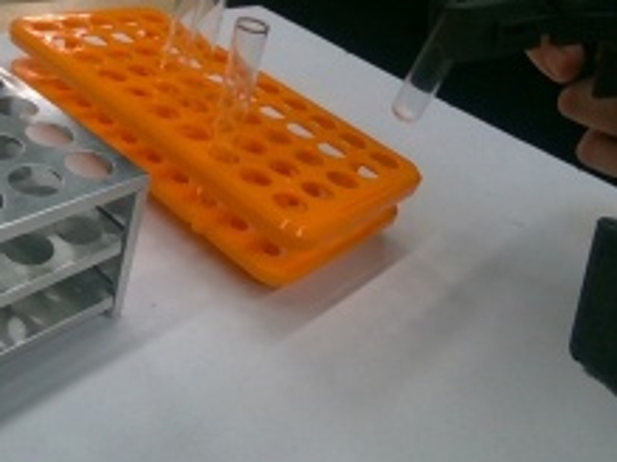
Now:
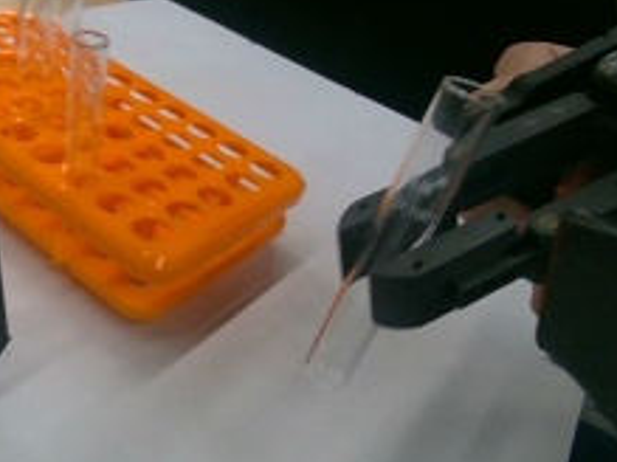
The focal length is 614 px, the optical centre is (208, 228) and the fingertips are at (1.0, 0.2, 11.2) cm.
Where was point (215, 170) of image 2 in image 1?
[338, 158]
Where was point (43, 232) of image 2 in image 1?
[181, 202]
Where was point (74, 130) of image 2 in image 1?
[217, 113]
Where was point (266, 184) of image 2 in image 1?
[385, 173]
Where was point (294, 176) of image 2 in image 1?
[411, 168]
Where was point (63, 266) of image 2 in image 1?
[201, 233]
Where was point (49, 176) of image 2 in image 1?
[196, 150]
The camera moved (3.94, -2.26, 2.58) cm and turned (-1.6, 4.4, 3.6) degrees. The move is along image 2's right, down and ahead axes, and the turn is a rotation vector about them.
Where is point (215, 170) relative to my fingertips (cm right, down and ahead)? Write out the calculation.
Same point in image 1: (338, 158)
Lens distortion: small
Without the rotation = (338, 158) rotated by (1.6, -4.4, -3.6) degrees = (285, 135)
Parallax in x = 285 − 215 = 70 px
Pixels from centre = 285 − 208 = 77 px
Depth = (focal length × move right − pixels from centre × move ahead) ÷ parallax = (614 × 3.94 − 77 × 2.58) ÷ 70 = (2419.16 − 198.66) ÷ 70 = 2220.5 ÷ 70 = 31.7 cm
Right of the camera = (x − centre x) × depth ÷ focal length = (215 − 208) × 31.7 ÷ 614 = 0.4 cm
Down from the camera = (y − centre y) × depth ÷ focal length = (170 − 228) × 31.7 ÷ 614 = -3.0 cm
Offset = (right, down, depth) − fingertips = (0.4, -3.0, 31.7) − (1.0, 0.2, 11.2) = (-0.6, -3.2, 20.5) cm
Would the fingertips close on that exact spot? no
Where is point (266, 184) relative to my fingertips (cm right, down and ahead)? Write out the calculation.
Same point in image 1: (385, 173)
Lens distortion: small
Without the rotation = (385, 173) rotated by (1.6, -4.4, -3.6) degrees = (331, 147)
Parallax in x = 331 − 266 = 65 px
Pixels from centre = 331 − 208 = 123 px
Depth = (focal length × move right − pixels from centre × move ahead) ÷ parallax = (614 × 3.94 − 123 × 2.58) ÷ 65 = (2419.16 − 317.34) ÷ 65 = 2101.82 ÷ 65 = 32.3 cm
Right of the camera = (x − centre x) × depth ÷ focal length = (266 − 208) × 32.3 ÷ 614 = 3.1 cm
Down from the camera = (y − centre y) × depth ÷ focal length = (184 − 228) × 32.3 ÷ 614 = -2.3 cm
Offset = (right, down, depth) − fingertips = (3.1, -2.3, 32.3) − (1.0, 0.2, 11.2) = (2.1, -2.5, 21.1) cm
Would the fingertips close on that exact spot? no
